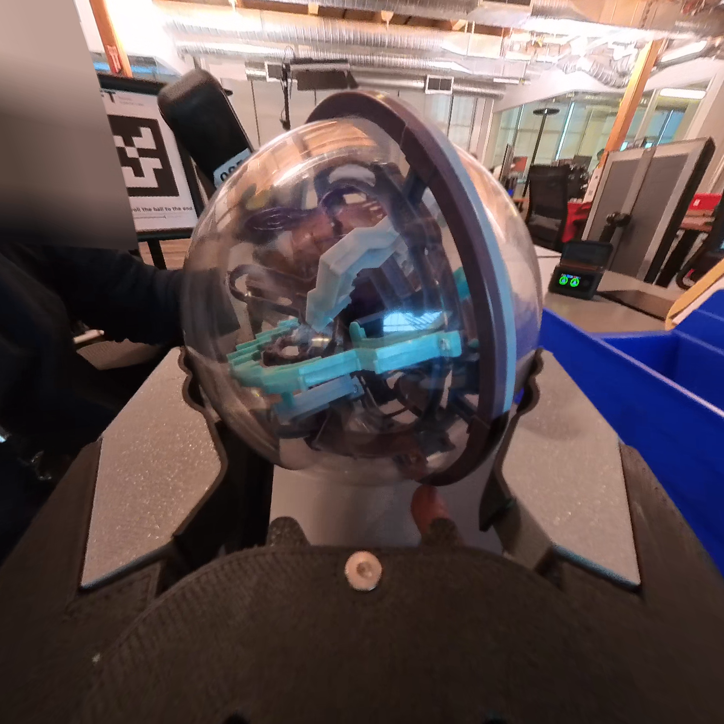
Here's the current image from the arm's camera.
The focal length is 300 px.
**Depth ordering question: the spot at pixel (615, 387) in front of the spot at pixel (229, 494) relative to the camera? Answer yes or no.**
No

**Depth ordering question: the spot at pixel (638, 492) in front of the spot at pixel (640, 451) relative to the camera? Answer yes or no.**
Yes

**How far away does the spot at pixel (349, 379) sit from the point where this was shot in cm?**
9.6 cm

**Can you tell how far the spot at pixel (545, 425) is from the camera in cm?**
8.4 cm

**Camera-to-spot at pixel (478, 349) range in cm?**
8.7 cm

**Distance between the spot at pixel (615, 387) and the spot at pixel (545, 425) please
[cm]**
14.1 cm

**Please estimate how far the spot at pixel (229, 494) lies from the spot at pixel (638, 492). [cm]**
9.2 cm

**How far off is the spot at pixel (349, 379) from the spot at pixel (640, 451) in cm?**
18.4 cm

